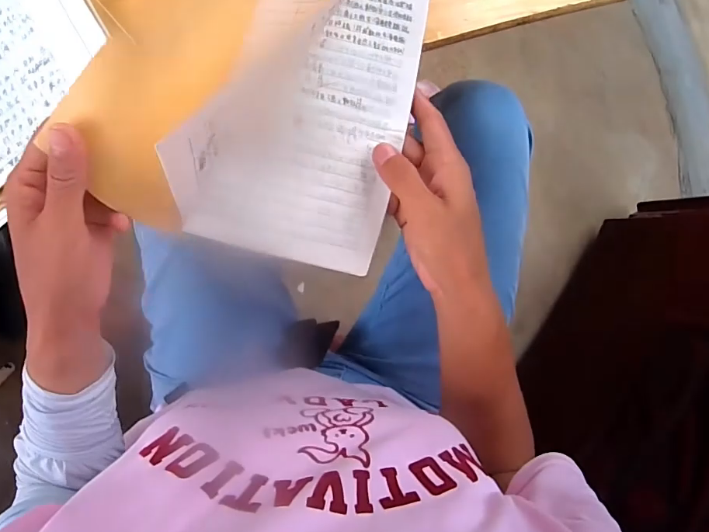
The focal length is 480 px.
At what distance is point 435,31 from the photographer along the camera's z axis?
32.7 cm

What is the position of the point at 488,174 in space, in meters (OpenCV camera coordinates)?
(0.119, -0.076, 0.400)

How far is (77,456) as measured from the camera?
27.5 centimetres

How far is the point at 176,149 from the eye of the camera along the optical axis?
0.192 metres

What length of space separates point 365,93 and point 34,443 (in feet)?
1.135

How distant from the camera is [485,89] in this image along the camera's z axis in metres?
0.408

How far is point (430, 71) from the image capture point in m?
0.900

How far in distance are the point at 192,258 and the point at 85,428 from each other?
195 millimetres

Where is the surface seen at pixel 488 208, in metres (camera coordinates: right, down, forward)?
(0.119, -0.047, 0.404)

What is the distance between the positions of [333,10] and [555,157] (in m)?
0.739

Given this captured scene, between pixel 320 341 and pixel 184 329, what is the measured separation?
6.73 inches

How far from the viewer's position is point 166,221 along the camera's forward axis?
0.816 ft

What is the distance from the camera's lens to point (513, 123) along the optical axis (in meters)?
0.410

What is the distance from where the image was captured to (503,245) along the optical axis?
0.424 m

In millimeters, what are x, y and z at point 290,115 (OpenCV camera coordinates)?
(-40, -99, 301)

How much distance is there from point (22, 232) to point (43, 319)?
5.1 cm

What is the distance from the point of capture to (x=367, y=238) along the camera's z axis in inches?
13.27

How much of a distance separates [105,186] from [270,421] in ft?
0.558
